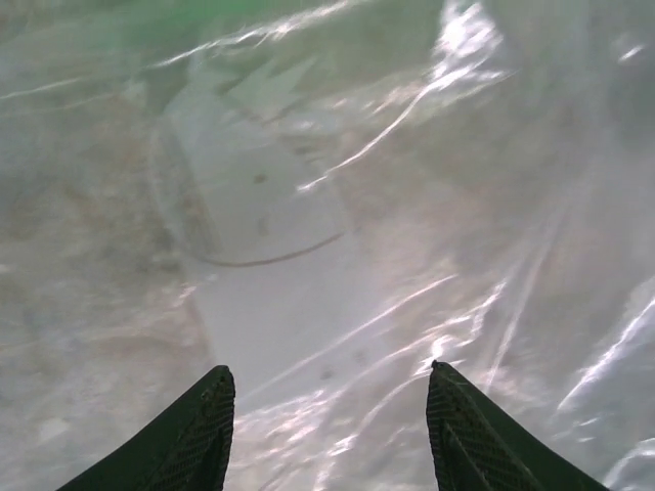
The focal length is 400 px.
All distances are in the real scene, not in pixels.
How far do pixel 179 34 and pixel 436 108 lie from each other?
119 mm

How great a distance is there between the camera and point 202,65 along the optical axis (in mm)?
166

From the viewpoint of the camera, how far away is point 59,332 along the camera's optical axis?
0.520 ft

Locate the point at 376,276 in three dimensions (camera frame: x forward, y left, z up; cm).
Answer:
(19.1, -2.4, -1.4)

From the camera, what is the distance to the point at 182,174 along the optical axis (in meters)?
0.17

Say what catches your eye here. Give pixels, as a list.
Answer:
- film (338, 235)

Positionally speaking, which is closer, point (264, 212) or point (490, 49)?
point (264, 212)

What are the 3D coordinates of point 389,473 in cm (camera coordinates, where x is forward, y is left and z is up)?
(19.8, -3.1, -11.2)

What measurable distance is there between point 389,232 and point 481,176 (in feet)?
0.19

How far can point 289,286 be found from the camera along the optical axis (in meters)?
0.18

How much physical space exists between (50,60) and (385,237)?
0.15m

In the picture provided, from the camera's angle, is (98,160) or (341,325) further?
(341,325)

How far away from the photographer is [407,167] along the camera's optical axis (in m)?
0.19

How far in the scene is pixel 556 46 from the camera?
0.21 metres

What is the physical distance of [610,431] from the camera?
233mm

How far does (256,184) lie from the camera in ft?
0.57

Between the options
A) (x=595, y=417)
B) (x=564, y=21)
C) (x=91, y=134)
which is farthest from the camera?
(x=595, y=417)

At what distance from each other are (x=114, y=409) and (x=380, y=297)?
0.12 m
